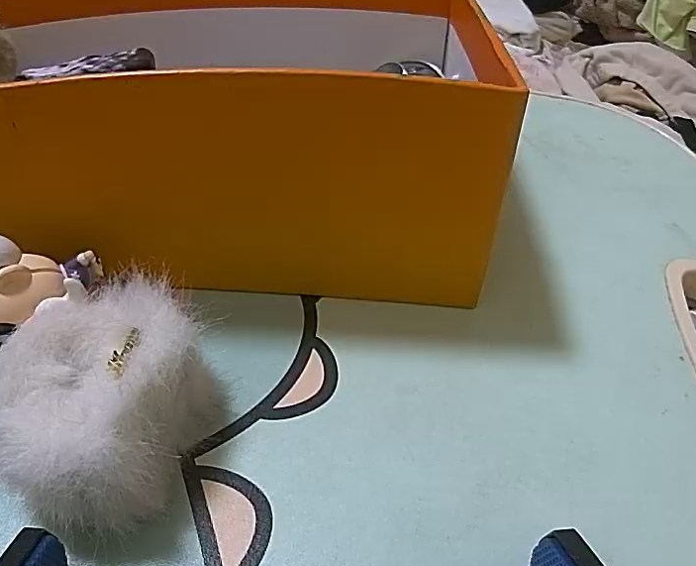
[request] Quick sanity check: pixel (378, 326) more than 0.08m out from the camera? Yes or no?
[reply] yes
